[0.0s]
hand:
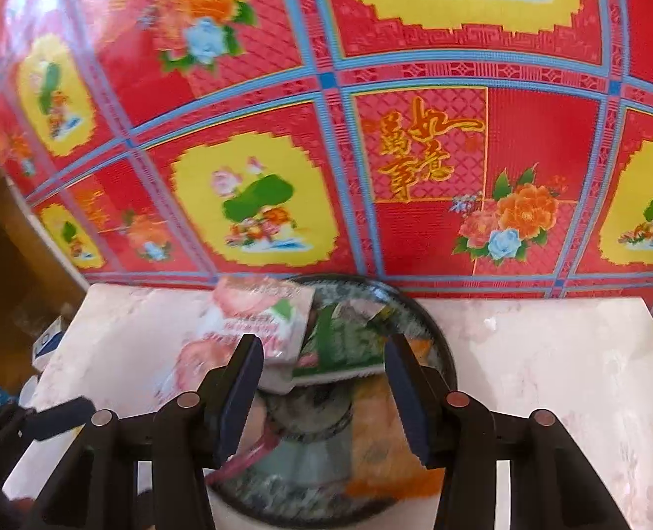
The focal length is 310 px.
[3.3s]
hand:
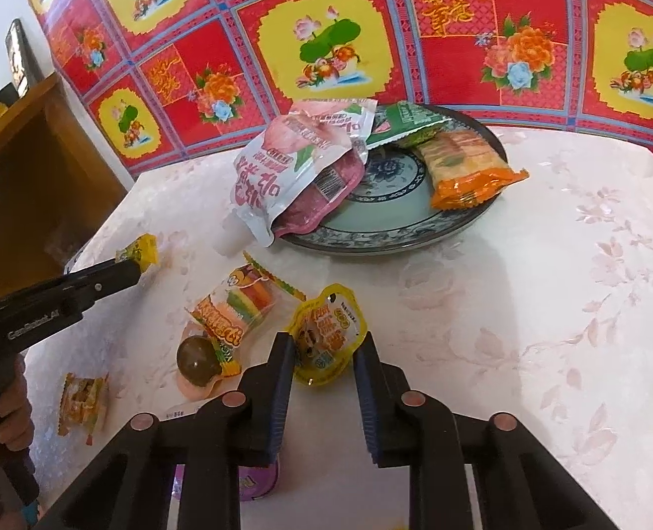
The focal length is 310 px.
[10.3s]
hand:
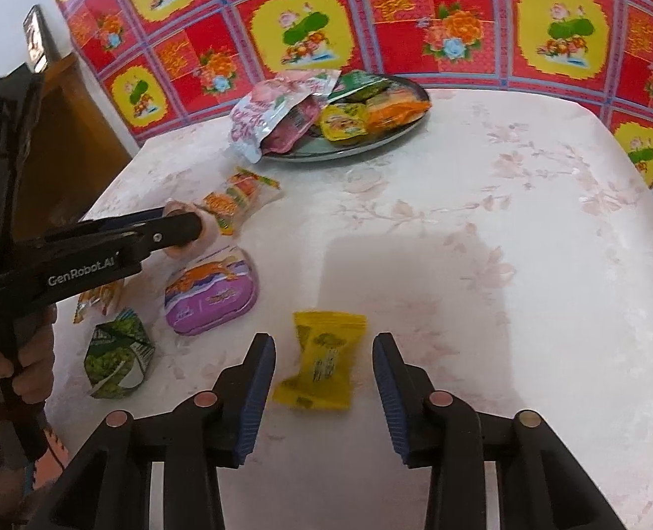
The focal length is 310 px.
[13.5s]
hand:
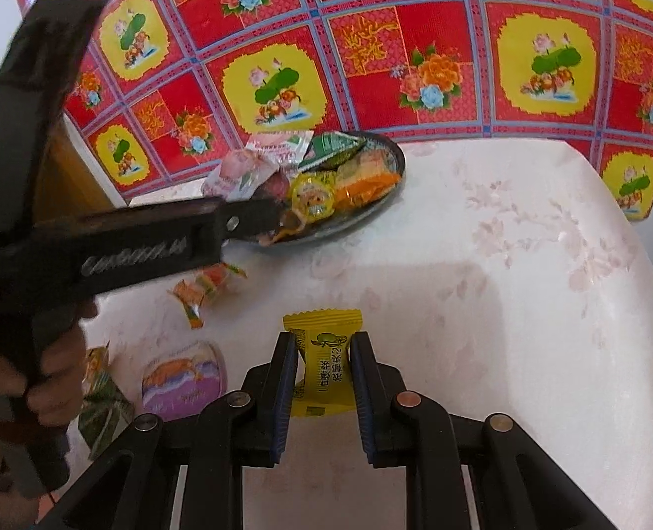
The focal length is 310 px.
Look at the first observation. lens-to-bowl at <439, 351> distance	165 millimeters
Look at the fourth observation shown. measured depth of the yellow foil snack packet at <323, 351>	119 millimeters
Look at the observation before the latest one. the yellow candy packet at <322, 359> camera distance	123 millimeters
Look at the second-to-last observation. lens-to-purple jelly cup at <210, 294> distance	161 millimeters
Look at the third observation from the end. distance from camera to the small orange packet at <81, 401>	128 millimeters
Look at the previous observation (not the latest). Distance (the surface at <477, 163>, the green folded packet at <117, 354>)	263 millimeters
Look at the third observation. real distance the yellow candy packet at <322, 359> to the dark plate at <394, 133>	165 millimeters
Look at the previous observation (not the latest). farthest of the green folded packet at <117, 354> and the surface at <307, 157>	The surface at <307, 157>
